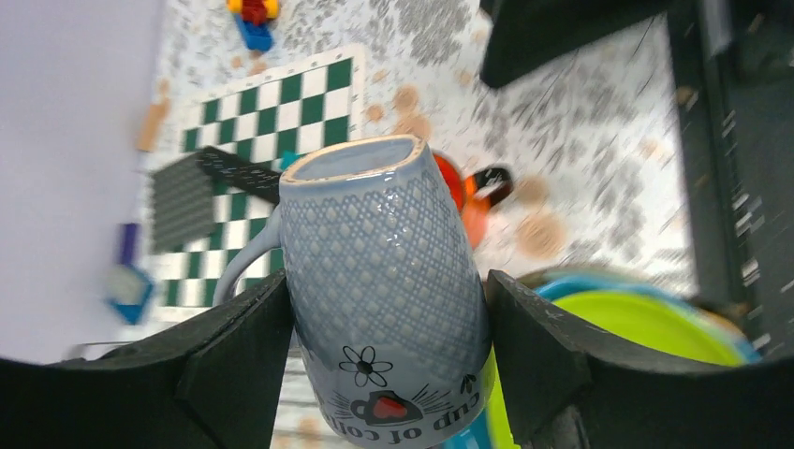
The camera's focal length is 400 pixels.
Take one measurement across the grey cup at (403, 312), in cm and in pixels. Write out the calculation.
Real size ~ 9.4 cm
Edge pixels: (281, 179), (486, 401)
Apparent size = sqrt((486 - 281)**2 + (401 - 179)**2) = 302 px
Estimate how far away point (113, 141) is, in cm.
60.6
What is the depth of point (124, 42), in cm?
62.9
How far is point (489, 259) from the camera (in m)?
0.37
